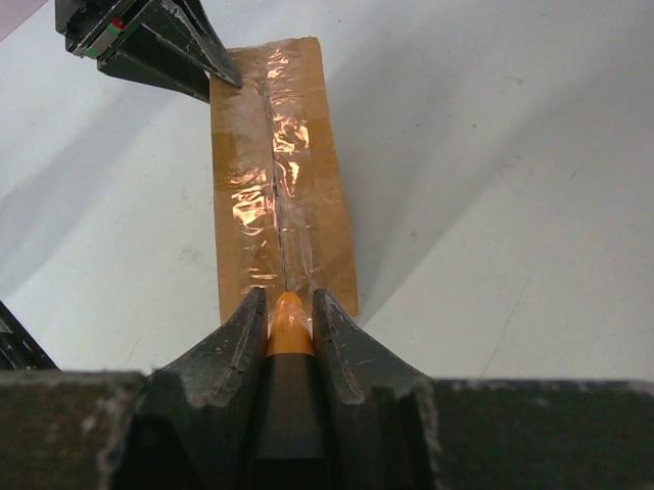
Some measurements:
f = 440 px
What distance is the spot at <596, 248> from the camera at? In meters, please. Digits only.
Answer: 0.423
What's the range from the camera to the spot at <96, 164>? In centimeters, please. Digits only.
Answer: 46.4
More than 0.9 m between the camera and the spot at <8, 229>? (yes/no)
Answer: No
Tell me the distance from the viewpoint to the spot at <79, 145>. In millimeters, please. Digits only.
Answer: 472
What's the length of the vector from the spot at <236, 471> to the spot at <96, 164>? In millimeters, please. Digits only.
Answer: 481
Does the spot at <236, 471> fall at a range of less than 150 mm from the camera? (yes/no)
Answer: Yes
